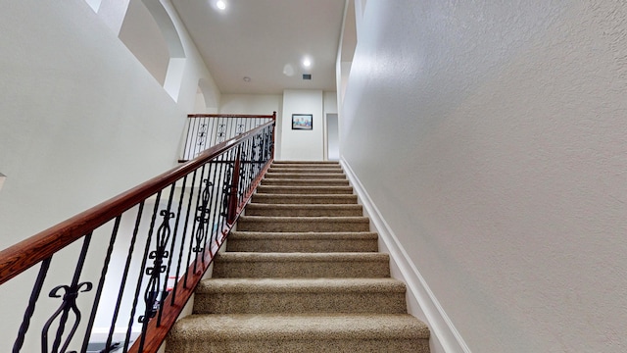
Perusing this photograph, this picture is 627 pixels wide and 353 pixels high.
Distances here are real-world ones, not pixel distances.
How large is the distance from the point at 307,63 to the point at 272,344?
5.52 m

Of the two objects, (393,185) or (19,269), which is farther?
(393,185)

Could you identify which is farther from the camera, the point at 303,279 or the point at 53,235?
the point at 303,279

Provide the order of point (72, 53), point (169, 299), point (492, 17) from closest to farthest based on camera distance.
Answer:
point (492, 17)
point (169, 299)
point (72, 53)

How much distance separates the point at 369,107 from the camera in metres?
2.36

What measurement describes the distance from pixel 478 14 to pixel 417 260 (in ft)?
3.64

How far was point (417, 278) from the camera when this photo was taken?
1.33 meters

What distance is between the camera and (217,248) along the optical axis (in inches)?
67.8

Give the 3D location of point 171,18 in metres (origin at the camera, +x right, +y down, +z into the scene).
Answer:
(-2.30, -2.57, 4.09)

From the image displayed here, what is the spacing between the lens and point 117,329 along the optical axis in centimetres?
453

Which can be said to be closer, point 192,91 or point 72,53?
point 72,53

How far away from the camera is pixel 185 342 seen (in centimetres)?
115

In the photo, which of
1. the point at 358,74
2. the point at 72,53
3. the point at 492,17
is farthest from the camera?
the point at 358,74

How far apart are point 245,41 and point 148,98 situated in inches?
95.6

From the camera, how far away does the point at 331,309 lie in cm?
143

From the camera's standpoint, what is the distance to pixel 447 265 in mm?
1052

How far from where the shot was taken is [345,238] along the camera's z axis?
6.61ft

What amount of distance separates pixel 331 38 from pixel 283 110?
2.15 meters

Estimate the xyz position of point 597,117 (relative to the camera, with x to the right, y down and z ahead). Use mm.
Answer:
(572, -119, 508)

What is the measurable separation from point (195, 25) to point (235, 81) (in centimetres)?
172

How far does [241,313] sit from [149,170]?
2.81m

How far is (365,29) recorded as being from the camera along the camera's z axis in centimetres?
258

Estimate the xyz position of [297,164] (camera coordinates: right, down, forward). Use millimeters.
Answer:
(-273, -207, 4262)
